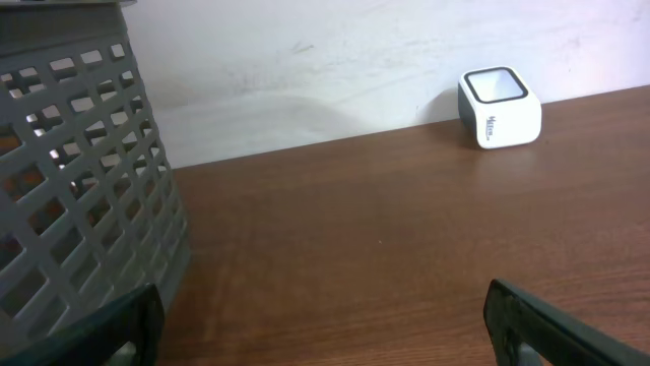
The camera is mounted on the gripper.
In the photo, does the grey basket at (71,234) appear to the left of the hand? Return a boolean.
True

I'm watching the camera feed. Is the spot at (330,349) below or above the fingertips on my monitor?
In the image, the spot at (330,349) is below the fingertips.

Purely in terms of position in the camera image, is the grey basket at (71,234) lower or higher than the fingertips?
In the camera image, the grey basket at (71,234) appears higher than the fingertips.

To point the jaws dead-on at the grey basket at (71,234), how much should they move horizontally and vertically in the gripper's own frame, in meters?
In the gripper's own frame, pointing the fingers straight at the grey basket at (71,234) calls for a shift of 0.169 m to the left and 0.053 m down.

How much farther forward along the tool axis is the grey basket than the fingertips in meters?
The gripper's remaining advance to be level with the grey basket is 0.109 m.

